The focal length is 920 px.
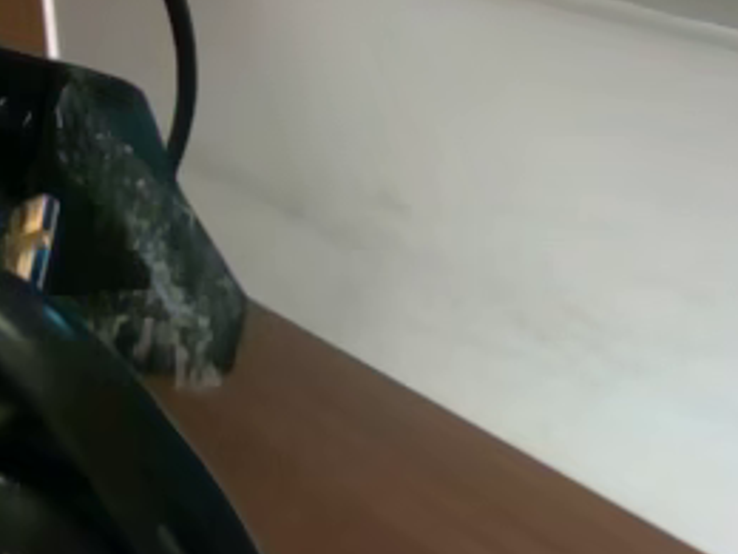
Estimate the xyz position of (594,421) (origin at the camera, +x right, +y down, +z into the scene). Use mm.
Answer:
(179, 116, 730)

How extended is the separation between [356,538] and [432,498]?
7.9cm

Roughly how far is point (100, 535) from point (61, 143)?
0.433 feet

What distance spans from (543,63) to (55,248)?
1.750 ft

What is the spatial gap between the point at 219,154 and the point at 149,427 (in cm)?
89.1

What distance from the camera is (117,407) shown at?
0.240 ft

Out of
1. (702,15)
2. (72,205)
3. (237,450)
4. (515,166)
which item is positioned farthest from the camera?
(237,450)

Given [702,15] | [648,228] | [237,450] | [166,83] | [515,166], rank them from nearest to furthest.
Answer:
[702,15]
[648,228]
[515,166]
[237,450]
[166,83]

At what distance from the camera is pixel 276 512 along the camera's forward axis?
2.300ft

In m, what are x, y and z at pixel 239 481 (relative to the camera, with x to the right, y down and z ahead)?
(-0.103, 0.164, 0.728)

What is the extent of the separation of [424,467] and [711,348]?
0.250 meters

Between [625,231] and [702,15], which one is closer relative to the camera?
[702,15]

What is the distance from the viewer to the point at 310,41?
0.814 meters

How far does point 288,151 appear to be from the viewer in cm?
87.4

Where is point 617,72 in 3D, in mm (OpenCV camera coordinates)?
(167, -136, 633)

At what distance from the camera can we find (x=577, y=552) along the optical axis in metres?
0.687

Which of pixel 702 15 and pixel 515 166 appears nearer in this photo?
pixel 702 15

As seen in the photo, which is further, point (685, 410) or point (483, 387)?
point (483, 387)

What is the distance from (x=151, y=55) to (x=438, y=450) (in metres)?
0.505

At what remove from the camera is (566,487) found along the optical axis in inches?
29.69

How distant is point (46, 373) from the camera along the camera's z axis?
73 millimetres

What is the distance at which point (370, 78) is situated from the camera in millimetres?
781

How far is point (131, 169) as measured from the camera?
176mm
